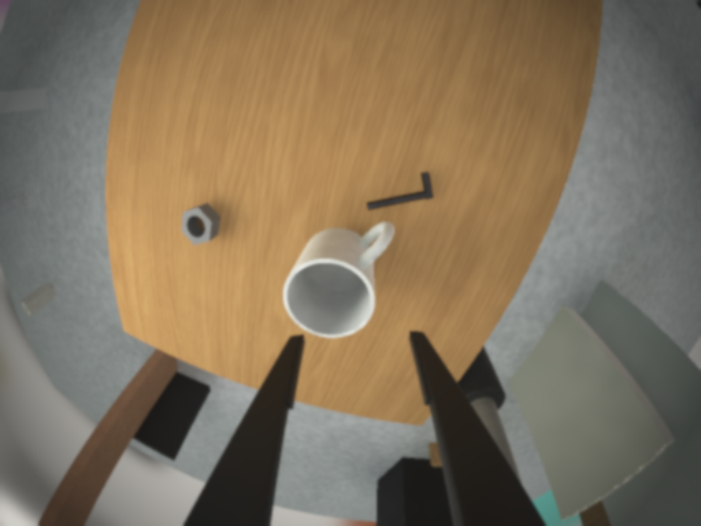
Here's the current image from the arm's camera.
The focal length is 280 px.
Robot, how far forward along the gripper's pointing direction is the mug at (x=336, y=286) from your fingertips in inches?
6.5in

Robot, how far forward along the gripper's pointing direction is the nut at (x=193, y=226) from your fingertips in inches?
6.9in

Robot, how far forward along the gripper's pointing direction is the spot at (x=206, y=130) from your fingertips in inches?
7.3in

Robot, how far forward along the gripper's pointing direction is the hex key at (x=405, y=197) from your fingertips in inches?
6.4in

